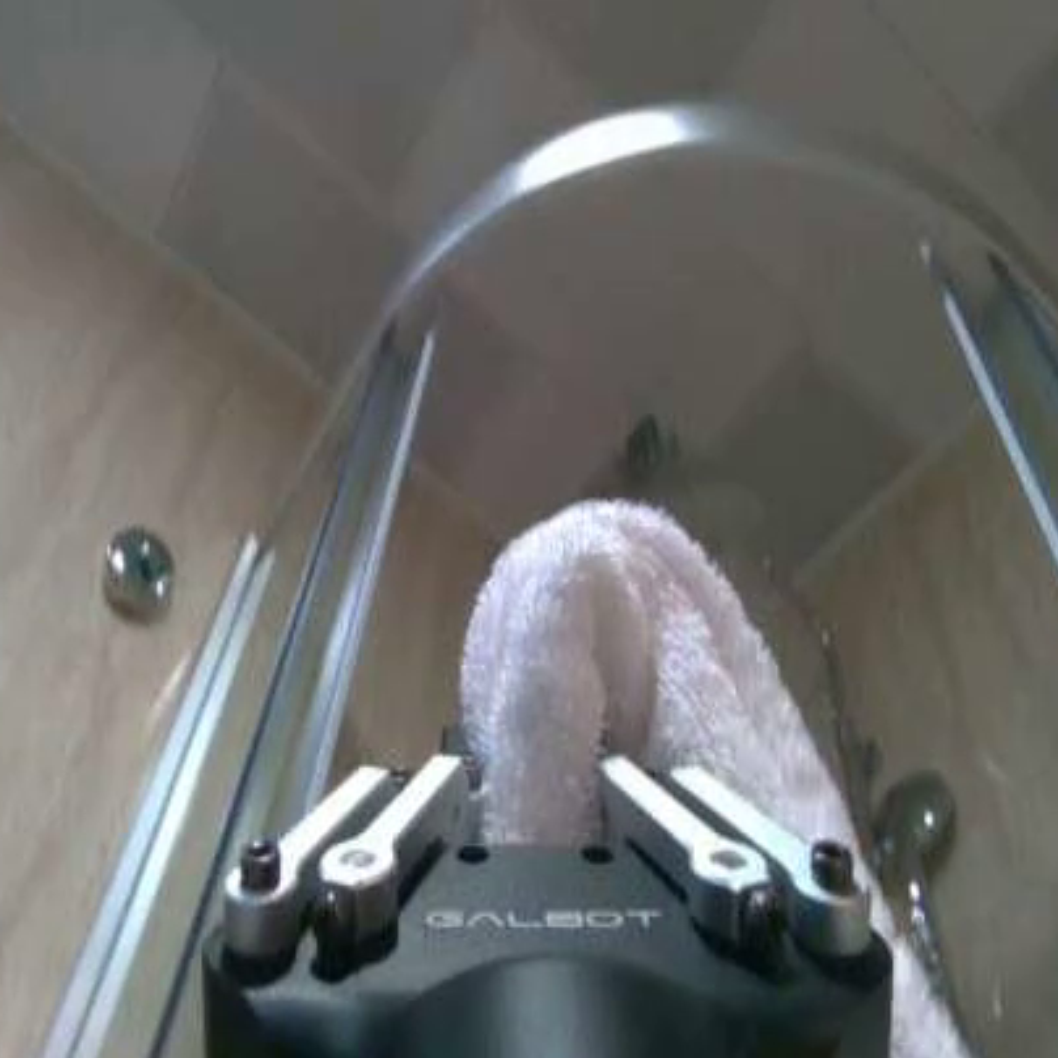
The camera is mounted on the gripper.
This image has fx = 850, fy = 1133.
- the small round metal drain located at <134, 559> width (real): 0.090 metres
